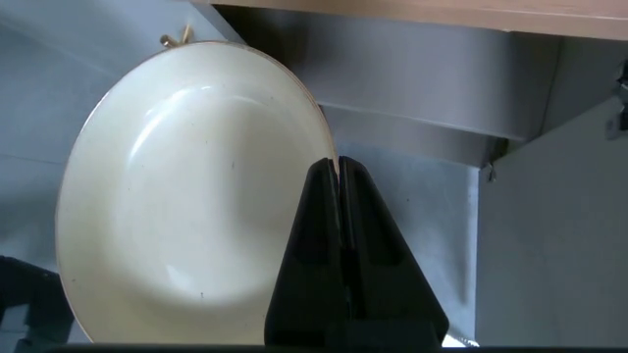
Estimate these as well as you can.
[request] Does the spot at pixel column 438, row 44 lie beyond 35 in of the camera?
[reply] No.
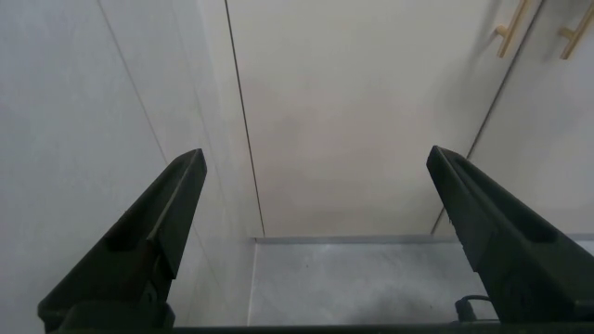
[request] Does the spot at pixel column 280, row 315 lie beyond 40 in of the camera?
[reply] No.
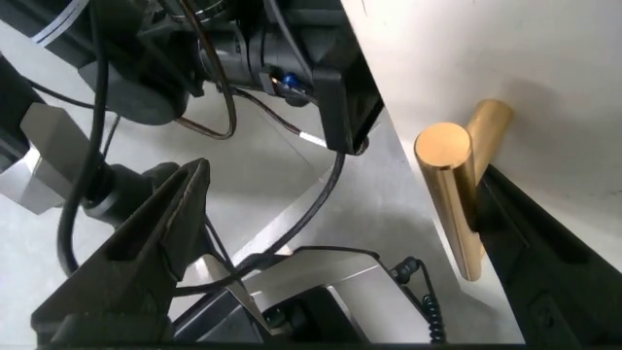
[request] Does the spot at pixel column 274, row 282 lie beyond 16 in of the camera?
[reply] Yes.
